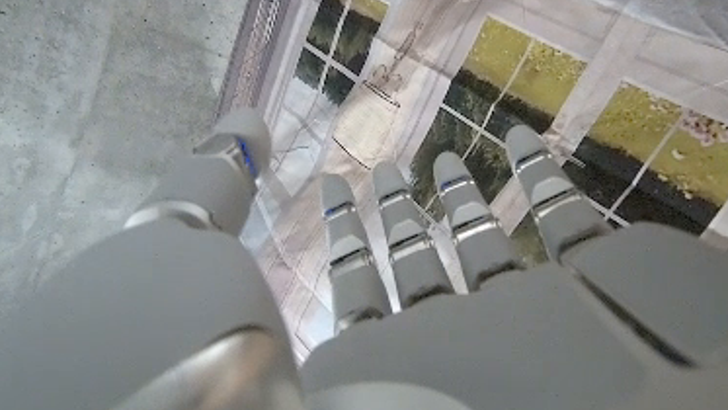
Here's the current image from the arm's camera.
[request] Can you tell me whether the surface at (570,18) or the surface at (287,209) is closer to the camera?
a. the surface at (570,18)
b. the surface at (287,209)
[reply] a.
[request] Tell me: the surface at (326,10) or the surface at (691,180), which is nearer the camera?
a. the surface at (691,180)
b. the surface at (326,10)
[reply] a.
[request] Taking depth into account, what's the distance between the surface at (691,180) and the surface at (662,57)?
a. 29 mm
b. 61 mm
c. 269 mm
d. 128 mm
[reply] d.
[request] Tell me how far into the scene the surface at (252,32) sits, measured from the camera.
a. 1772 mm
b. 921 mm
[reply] b.
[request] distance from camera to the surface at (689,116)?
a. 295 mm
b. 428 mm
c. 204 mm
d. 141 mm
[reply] b.
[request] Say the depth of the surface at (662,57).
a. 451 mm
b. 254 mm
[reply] a.
